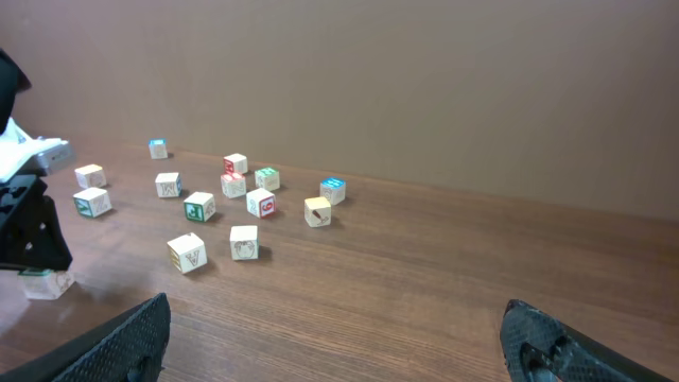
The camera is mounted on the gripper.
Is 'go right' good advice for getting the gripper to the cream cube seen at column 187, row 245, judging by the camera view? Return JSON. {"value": "no"}
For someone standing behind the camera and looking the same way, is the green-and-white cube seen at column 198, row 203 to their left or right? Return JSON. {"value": "left"}
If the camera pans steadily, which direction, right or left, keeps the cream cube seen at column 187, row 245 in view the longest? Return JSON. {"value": "left"}
